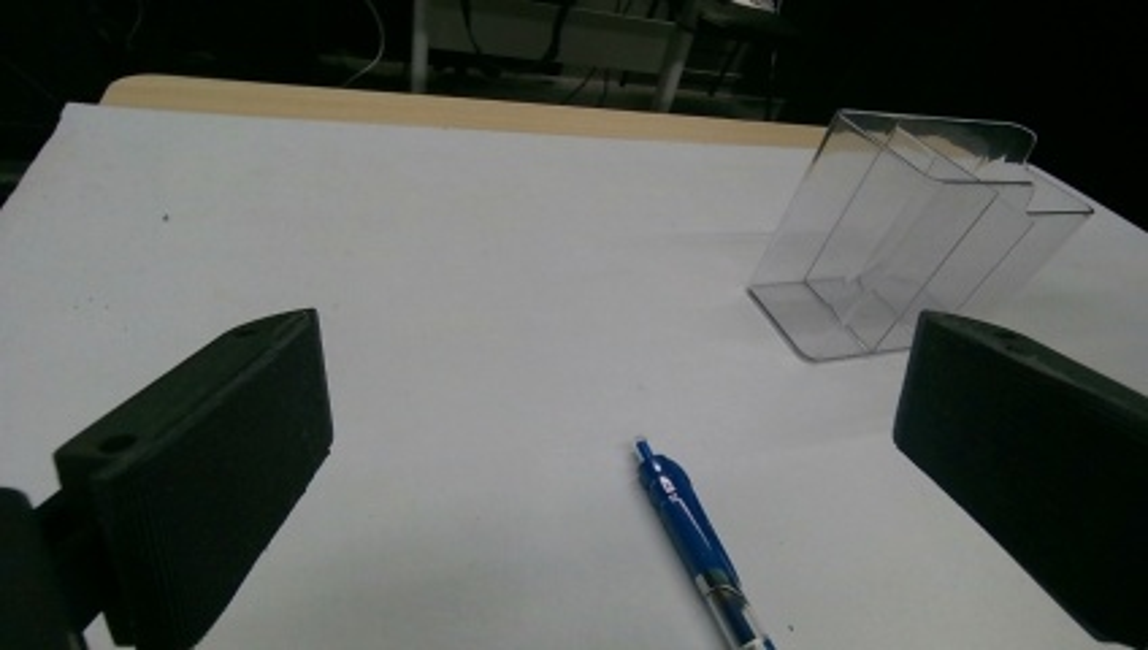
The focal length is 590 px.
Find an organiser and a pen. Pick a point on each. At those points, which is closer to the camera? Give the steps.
Organiser: pixel (908, 245), depth ≈ 24.3 cm
Pen: pixel (697, 540), depth ≈ 19.4 cm
Comparison: 19.4 < 24.3
Closer to the camera: pen
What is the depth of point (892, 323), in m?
0.288
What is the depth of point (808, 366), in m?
0.284
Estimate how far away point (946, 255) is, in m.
0.258
